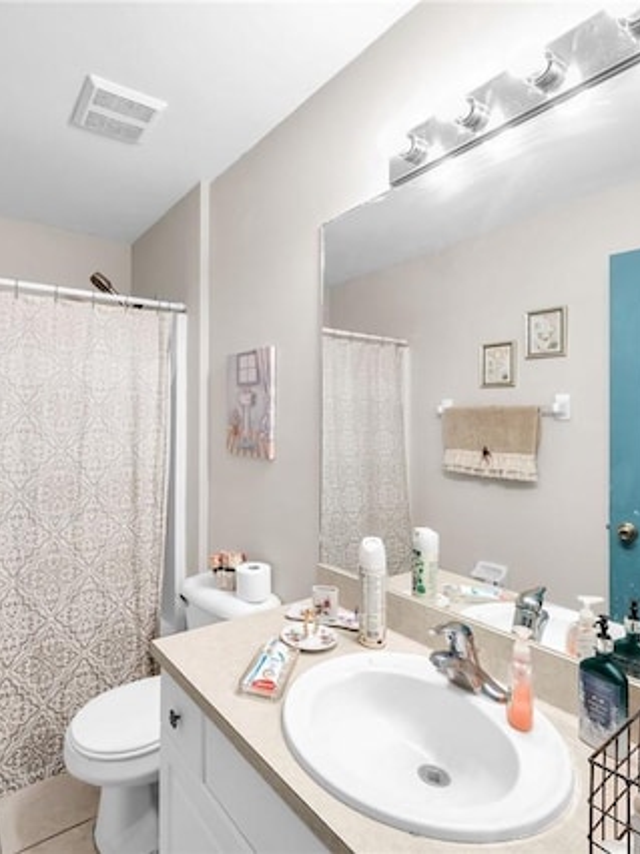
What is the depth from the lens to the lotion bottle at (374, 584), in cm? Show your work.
Opposite edges: (373, 535), (372, 647)
True size across the line of sight ≈ 26.1 cm
Apparent size = sqrt((373 - 372)^2 + (647 - 535)^2) = 112 px
Focal length ≈ 480 px
Depth = focal length * true size / apparent size = 480 * 26.1 / 112 = 111.9 cm
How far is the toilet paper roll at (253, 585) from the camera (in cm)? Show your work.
Opposite edges: (253, 561), (253, 603)
True size across the line of sight ≈ 14.3 cm
Apparent size = 603 - 561 = 42 px
Depth = focal length * true size / apparent size = 480 * 14.3 / 42 = 163.4 cm
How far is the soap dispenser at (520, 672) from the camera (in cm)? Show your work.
Opposite edges: (520, 626), (520, 732)
True size across the line of sight ≈ 17.8 cm
Apparent size = 732 - 626 = 106 px
Depth = focal length * true size / apparent size = 480 * 17.8 / 106 = 80.6 cm
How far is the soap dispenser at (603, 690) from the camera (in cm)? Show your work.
Opposite edges: (600, 616), (604, 742)
True size across the line of sight ≈ 20.1 cm
Apparent size = sqrt((604 - 600)^2 + (742 - 616)^2) = 126 px
Depth = focal length * true size / apparent size = 480 * 20.1 / 126 = 76.6 cm
